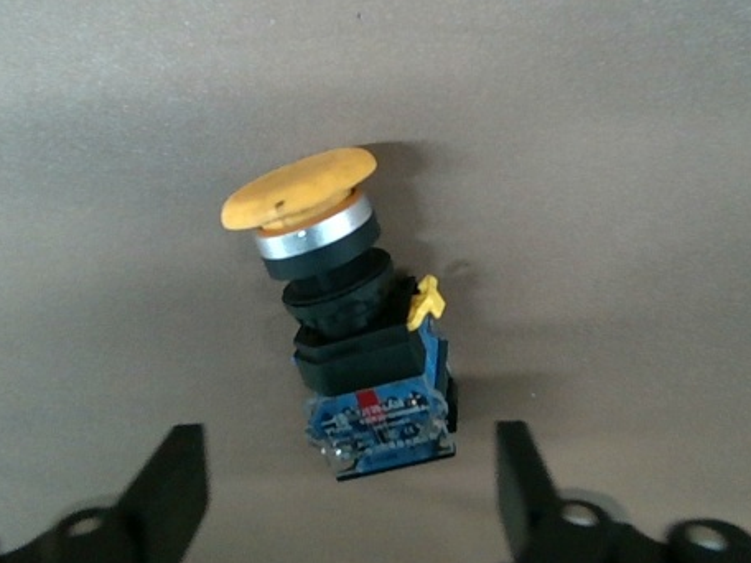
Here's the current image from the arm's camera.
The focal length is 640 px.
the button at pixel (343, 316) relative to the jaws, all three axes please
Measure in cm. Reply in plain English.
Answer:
I'd say 0.0 cm to the left, 3.9 cm up and 1.9 cm back.
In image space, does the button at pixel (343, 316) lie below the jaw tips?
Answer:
No.
